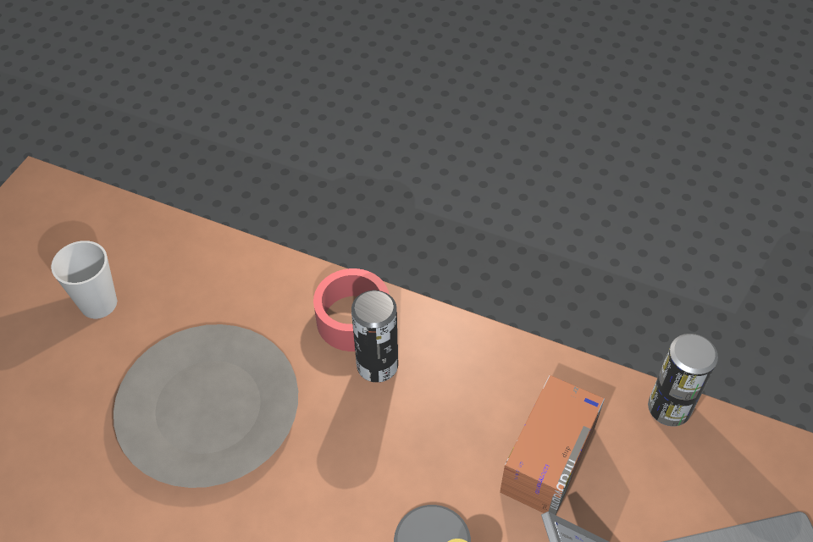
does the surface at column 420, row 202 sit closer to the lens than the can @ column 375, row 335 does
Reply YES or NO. NO
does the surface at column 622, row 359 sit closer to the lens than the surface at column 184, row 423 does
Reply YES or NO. NO
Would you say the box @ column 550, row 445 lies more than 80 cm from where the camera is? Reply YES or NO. YES
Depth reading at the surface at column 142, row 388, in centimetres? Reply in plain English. The photo places the surface at column 142, row 388 at a depth of 118.9 cm.
